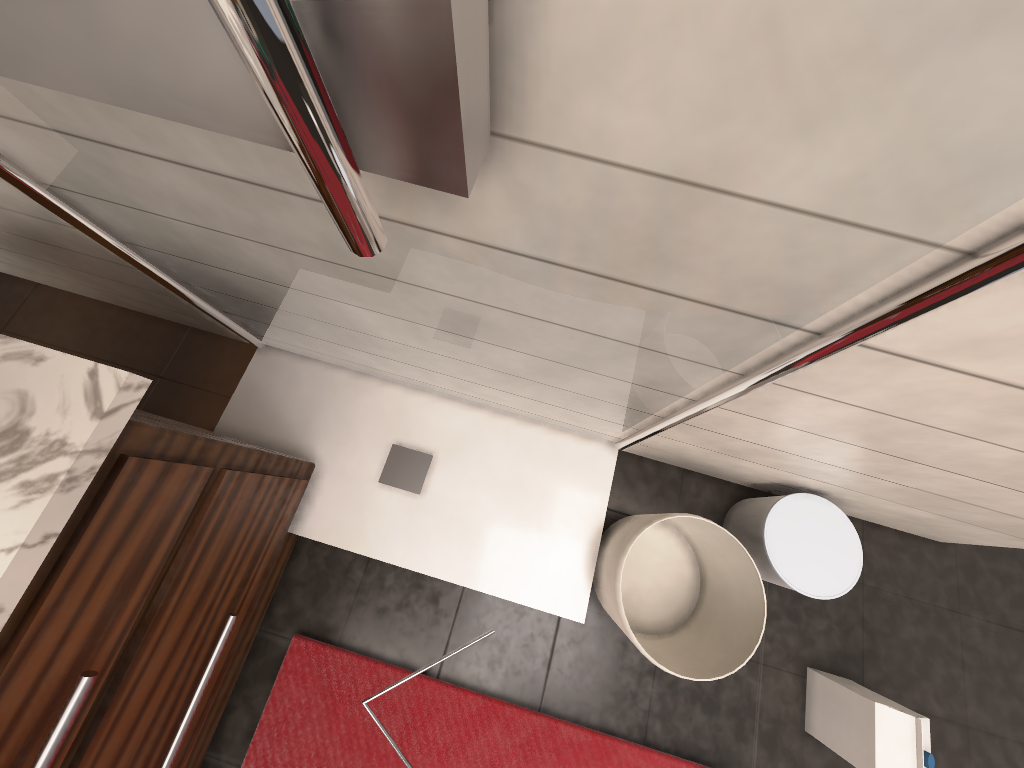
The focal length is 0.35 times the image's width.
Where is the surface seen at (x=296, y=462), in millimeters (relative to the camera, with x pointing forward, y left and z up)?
(1058, 590, -215)

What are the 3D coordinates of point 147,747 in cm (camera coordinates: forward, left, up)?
(77.8, 73.4, -73.2)

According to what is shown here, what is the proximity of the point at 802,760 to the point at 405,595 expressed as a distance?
3.926 feet

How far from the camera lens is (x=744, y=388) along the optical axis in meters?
0.589

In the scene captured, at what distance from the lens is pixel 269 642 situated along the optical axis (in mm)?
1104

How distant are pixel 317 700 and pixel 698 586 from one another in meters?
1.130

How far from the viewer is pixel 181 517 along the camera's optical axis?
70.1 centimetres

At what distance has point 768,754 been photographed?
42.12 inches

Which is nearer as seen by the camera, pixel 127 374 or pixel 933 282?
pixel 933 282

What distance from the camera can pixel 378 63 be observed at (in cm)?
22.7

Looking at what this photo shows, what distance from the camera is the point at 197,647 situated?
2.768 feet

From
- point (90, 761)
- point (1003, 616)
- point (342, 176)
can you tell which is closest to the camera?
point (342, 176)

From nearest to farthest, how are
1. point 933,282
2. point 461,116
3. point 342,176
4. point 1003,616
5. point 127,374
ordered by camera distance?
point 461,116, point 342,176, point 933,282, point 127,374, point 1003,616

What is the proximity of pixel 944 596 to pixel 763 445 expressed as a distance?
1.008m

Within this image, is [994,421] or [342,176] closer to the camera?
[342,176]

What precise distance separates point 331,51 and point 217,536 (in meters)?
0.928

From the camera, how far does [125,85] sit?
0.298 meters

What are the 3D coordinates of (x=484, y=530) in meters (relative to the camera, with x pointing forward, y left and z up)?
(1.132, 0.081, -0.429)

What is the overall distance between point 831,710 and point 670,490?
26.04 inches

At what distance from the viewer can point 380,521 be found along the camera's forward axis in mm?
1128

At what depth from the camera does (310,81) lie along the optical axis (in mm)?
212

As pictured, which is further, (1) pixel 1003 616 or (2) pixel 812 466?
(1) pixel 1003 616

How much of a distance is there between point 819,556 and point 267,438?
5.253 ft
